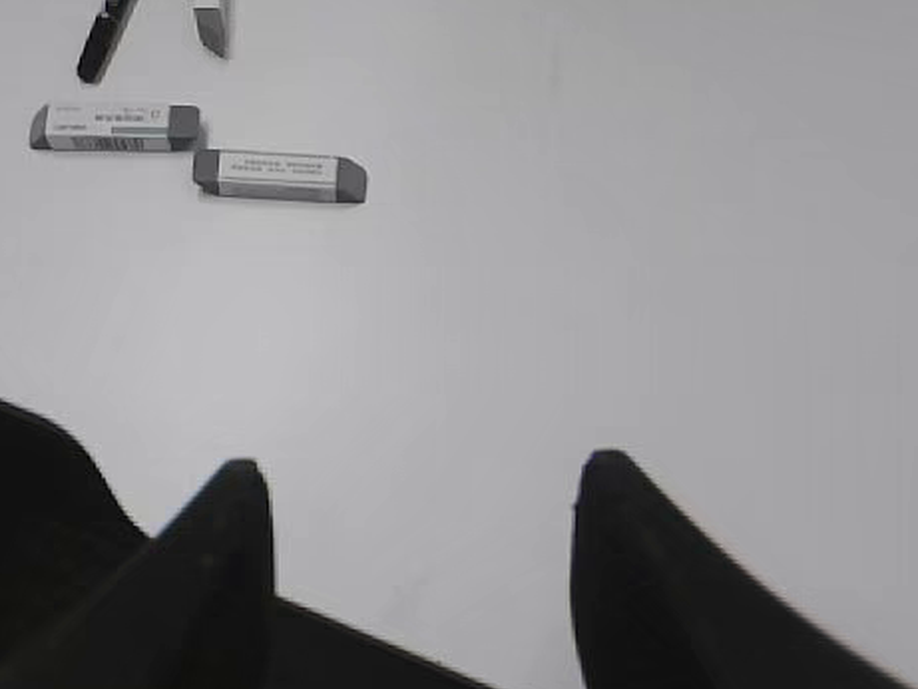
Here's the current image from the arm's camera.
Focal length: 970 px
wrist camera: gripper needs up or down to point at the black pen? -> up
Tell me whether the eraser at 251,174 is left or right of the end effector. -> left
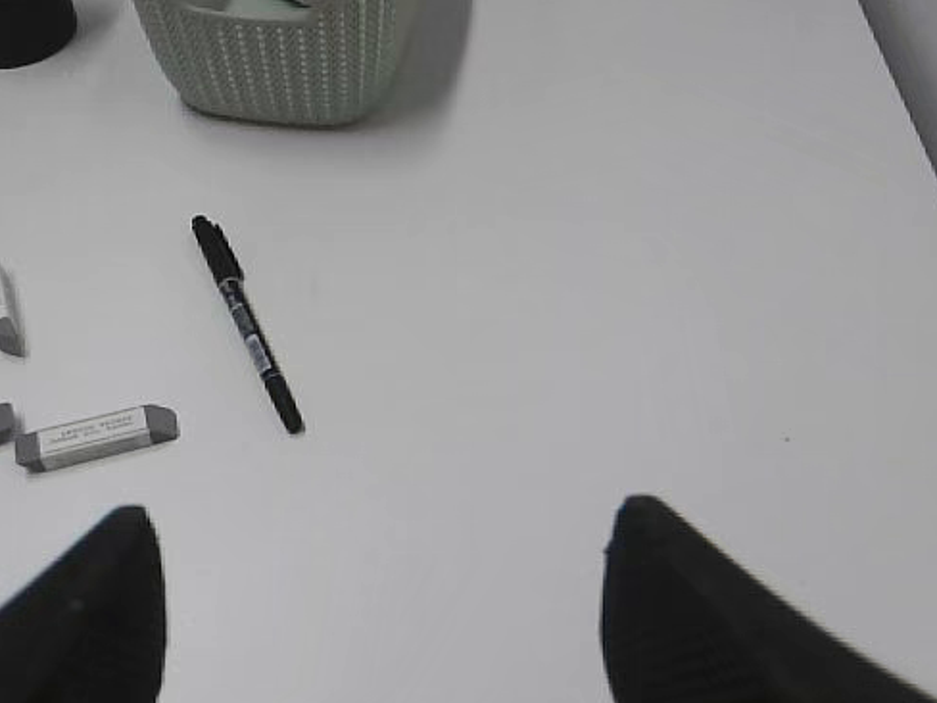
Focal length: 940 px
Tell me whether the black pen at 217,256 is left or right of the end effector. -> left
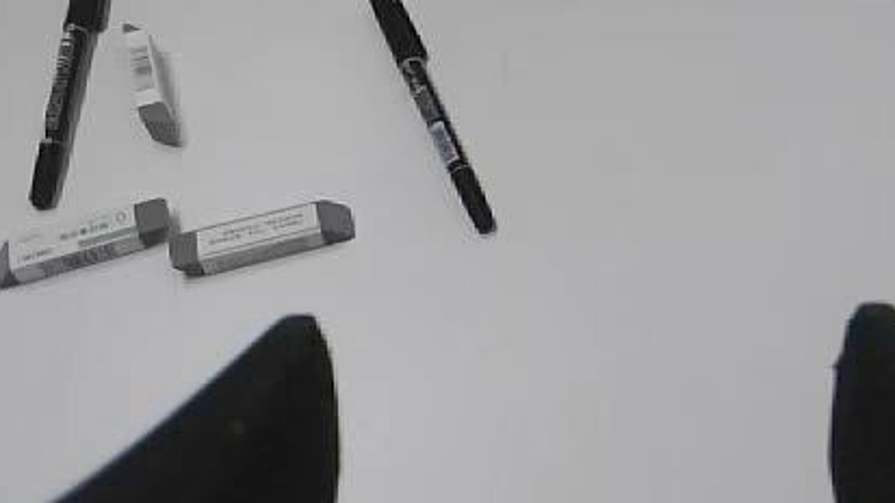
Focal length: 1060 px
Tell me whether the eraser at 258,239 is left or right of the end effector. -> left
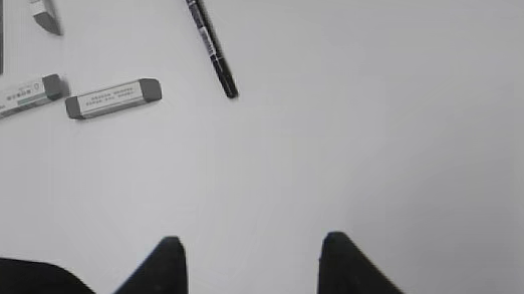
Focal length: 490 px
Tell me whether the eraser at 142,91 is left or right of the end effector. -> left
